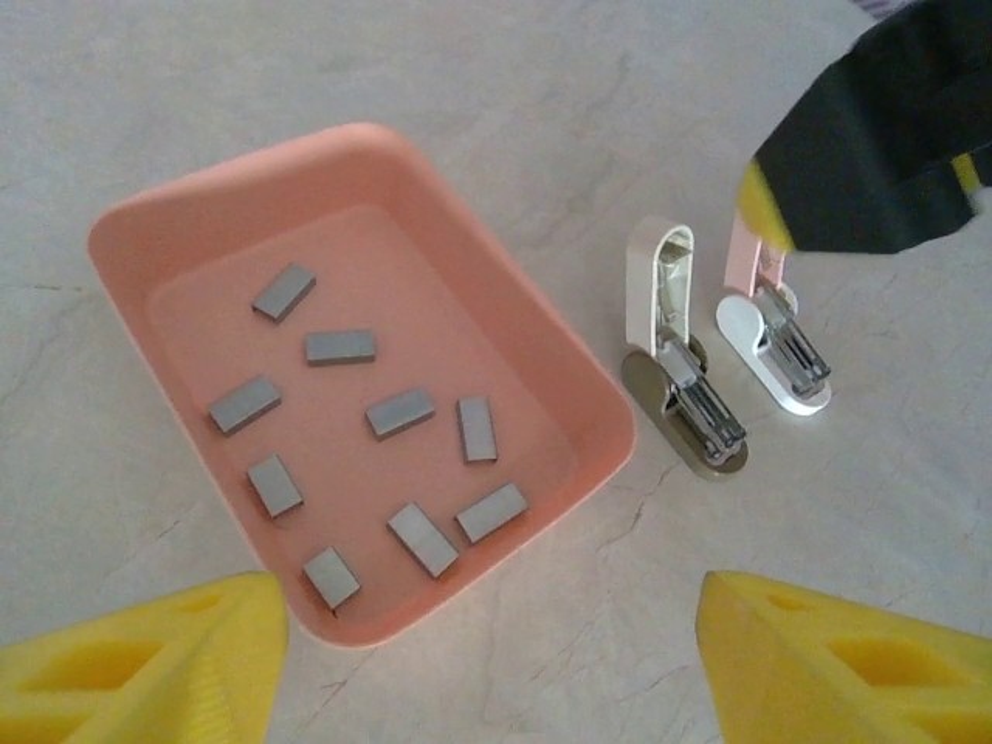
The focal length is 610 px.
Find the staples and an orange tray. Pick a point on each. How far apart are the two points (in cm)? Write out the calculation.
Staples: pixel (400, 411), depth ≈ 23.9 cm
Orange tray: pixel (496, 310), depth ≈ 25.5 cm
Offset in the image plane ≈ 5.6 cm
Depth offset = 25.5 − 23.9 = 1.6 cm
Straight-line distance = √(offset in the image plane² + depth offset²) = √(5.6² + 1.6²) = 5.8 cm
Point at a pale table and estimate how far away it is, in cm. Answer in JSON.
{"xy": [465, 78], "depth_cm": 35.1}
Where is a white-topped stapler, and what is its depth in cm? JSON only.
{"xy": [676, 365], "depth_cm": 25.4}
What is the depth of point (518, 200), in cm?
31.4
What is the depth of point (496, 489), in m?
0.233
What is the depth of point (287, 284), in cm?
25.6
